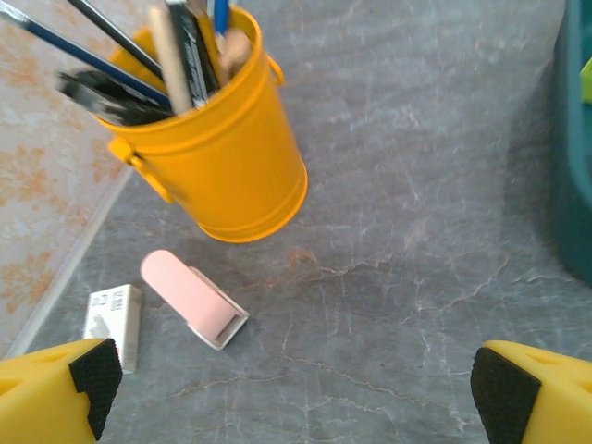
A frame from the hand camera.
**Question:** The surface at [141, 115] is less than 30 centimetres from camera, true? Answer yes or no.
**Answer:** yes

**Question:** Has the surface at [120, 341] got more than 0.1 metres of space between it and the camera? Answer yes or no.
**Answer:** yes

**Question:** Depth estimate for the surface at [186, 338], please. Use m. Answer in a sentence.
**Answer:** The surface at [186, 338] appears at a camera distance of 0.230 metres.

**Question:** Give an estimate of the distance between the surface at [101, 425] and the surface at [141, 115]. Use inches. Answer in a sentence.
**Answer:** From the surface at [101, 425] to the surface at [141, 115] it is 5.2 inches.

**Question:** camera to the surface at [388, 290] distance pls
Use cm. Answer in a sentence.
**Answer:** Looking through the camera, the surface at [388, 290] is about 21.4 centimetres away.

